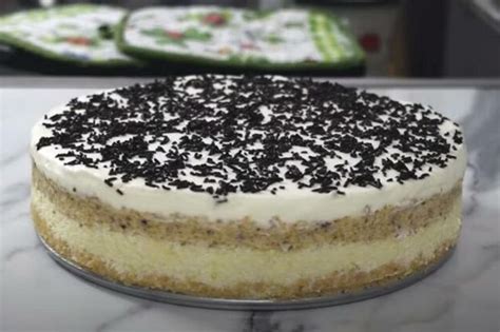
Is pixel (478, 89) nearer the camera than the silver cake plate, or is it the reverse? silver cake plate
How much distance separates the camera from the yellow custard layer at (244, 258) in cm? 88
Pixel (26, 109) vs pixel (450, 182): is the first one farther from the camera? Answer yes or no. yes
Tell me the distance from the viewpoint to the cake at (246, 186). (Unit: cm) 89
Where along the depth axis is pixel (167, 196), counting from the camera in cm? 88
